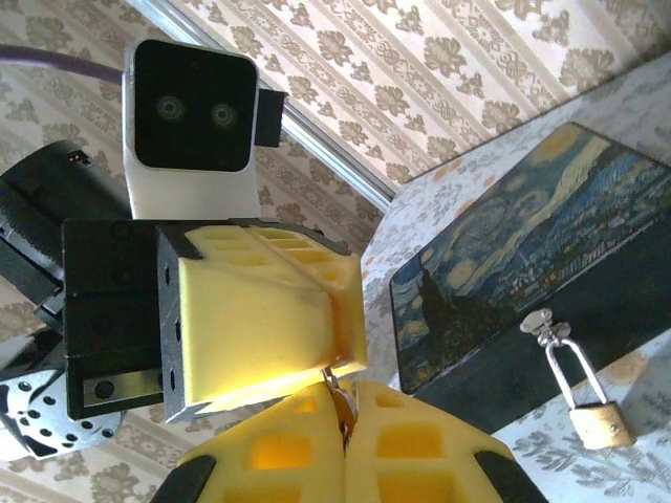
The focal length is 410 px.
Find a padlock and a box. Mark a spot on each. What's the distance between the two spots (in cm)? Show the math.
Padlock: at (593, 418), depth ≈ 26.2 cm
Box: at (524, 241), depth ≈ 32.4 cm
Difference in the image plane ≈ 11.7 cm
Depth difference = 32.4 − 26.2 = 6.2 cm
Distance = √(difference in the image plane² + depth difference²) = √(11.7² + 6.2²) = 13.2 cm
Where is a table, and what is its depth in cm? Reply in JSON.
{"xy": [640, 477], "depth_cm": 24.4}
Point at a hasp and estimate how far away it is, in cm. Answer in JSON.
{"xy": [546, 327], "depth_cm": 27.6}
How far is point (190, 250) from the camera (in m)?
0.104
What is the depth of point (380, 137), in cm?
84.3
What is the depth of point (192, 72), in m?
0.139
